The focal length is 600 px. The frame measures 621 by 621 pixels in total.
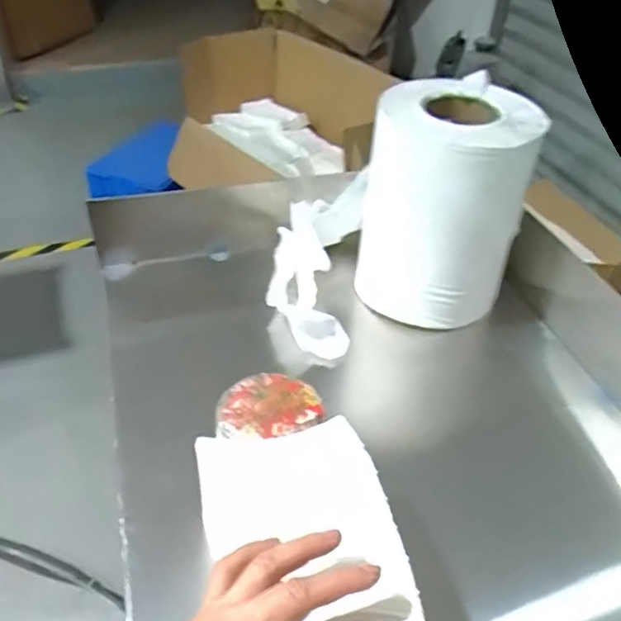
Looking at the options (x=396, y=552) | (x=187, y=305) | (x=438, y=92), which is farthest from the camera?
(x=187, y=305)

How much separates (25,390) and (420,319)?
145.7 cm

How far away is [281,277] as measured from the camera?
2.318 ft

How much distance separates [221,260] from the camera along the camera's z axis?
2.701 ft

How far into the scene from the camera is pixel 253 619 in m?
0.30

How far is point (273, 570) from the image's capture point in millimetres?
324

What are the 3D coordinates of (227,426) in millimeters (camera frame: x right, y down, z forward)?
(-65, 91, 473)

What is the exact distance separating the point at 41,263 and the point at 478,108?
2047mm

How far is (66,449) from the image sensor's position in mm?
1782

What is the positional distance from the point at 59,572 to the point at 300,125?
5.084 feet

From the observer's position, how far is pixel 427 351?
721 millimetres

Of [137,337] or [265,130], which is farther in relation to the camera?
[265,130]

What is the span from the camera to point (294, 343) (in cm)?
70.7

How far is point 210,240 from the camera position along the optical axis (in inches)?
31.18

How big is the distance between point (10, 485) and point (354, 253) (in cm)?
148.2

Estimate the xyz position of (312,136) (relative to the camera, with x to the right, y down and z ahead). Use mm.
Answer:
(7, -612, 2124)

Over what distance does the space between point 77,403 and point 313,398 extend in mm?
1466

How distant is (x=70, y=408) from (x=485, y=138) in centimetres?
155.1

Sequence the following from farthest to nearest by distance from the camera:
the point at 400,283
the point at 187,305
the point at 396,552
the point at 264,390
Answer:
the point at 187,305
the point at 400,283
the point at 264,390
the point at 396,552

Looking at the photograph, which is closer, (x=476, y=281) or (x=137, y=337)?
(x=476, y=281)

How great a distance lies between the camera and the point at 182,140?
6.671 ft

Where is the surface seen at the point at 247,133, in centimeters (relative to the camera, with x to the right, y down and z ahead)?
(-22.1, -62.0, 211.2)
